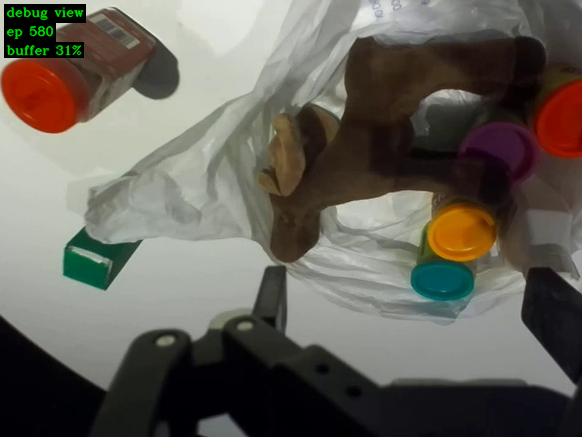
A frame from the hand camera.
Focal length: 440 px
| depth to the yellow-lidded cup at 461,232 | 33.3 centimeters |
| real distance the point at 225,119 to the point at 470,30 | 17.3 centimeters |
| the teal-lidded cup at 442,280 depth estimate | 35.8 centimeters |
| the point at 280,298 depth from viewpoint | 13.4 centimeters |
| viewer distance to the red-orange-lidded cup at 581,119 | 26.9 centimeters |
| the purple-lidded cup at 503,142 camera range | 28.6 centimeters |
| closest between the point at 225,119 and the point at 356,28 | the point at 225,119 |
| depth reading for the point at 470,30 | 29.0 centimeters |
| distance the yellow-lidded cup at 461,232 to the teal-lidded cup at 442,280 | 4.8 centimeters |
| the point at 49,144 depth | 42.4 centimeters |
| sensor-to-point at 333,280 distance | 38.1 centimeters |
